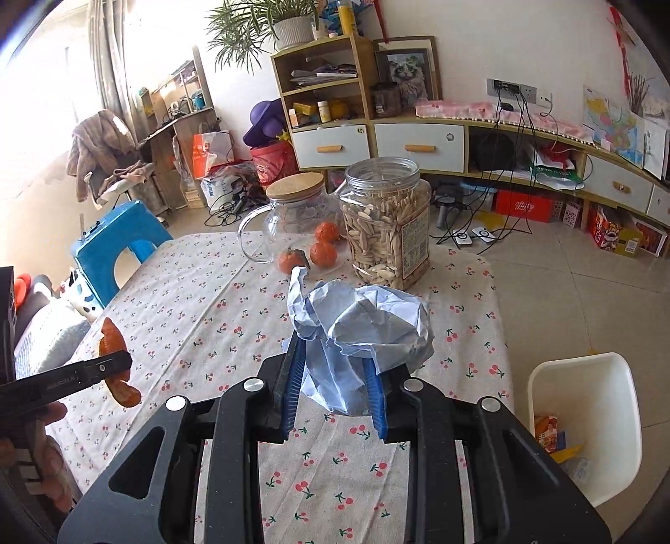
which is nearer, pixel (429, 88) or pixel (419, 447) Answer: Pixel (419, 447), it seems.
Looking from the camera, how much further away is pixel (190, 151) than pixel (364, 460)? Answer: Around 127.4 centimeters, I think.
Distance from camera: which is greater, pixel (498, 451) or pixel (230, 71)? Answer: My answer is pixel (230, 71).
